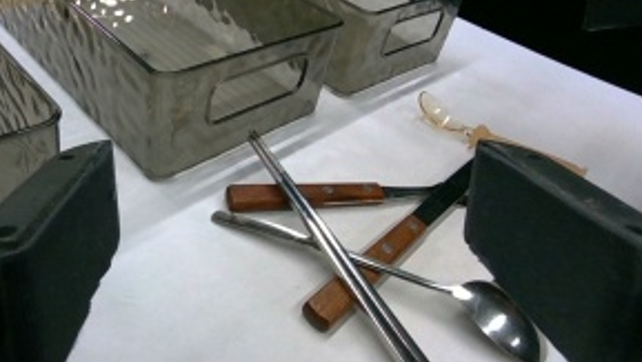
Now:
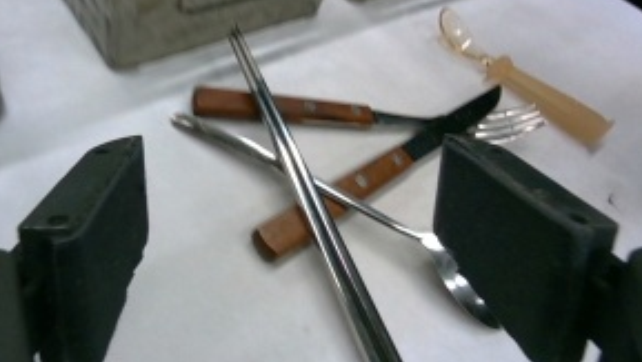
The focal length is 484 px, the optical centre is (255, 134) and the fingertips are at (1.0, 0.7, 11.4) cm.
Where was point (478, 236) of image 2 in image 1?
[520, 245]
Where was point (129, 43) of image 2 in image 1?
[166, 156]
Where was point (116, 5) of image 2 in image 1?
[155, 125]
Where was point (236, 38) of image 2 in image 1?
[255, 140]
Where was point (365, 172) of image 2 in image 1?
[388, 239]
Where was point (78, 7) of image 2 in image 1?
[115, 130]
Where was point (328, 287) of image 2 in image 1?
[379, 346]
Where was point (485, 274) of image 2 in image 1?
[529, 287]
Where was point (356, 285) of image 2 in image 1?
[403, 337]
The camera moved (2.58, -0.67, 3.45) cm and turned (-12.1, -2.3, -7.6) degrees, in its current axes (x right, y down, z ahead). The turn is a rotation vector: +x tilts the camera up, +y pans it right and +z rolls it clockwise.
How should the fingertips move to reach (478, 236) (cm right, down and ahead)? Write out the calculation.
Match in image 1: (520, 245)
Lens distortion: small
Corrected for the turn = (520, 245) rotated by (12.1, 2.3, 7.6) degrees = (526, 177)
Shift in y = 177 - 236 = -59 px
Pixels from centre = 177 - 134 = 43 px
Depth = (focal length * move down - pixels from centre * move ahead) / shift = (484 * (-0.67) - 43 * 3.45) / (-59) = (-324.28 - 148.35) / (-59) = -472.63 / (-59) = 8.0 cm
Right of the camera = (x - centre x) * depth / focal length = (478 - 255) * 8.0 / 484 = 3.7 cm
Down from the camera = (y - centre y) * depth / focal length = (236 - 134) * 8.0 / 484 = 1.7 cm
From the fingertips = (right, down, depth) - fingertips = (3.7, 1.7, 8.0) - (1.0, 0.7, 11.4) = (2.7, 1.0, -3.4) cm
Would the fingertips close on that exact spot? maybe
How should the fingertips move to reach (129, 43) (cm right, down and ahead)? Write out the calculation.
Match in image 1: (166, 156)
Lens distortion: small
Corrected for the turn = (166, 156) rotated by (12.1, 2.3, 7.6) degrees = (189, 43)
Shift in x = 189 - 129 = 60 px
Pixels from centre = 189 - 255 = -66 px
Depth = (focal length * move right - pixels from centre * move ahead) / shift = (484 * 2.58 - (-66) * 3.45) / 60 = (1248.72 - (-227.7)) / 60 = 1476.42 / 60 = 24.6 cm
Right of the camera = (x - centre x) * depth / focal length = (129 - 255) * 24.6 / 484 = -6.4 cm
Down from the camera = (y - centre y) * depth / focal length = (43 - 134) * 24.6 / 484 = -4.6 cm
From the fingertips = (right, down, depth) - fingertips = (-6.4, -4.6, 24.6) - (1.0, 0.7, 11.4) = (-7.4, -5.3, 13.2) cm
Would the fingertips close on that exact spot? no
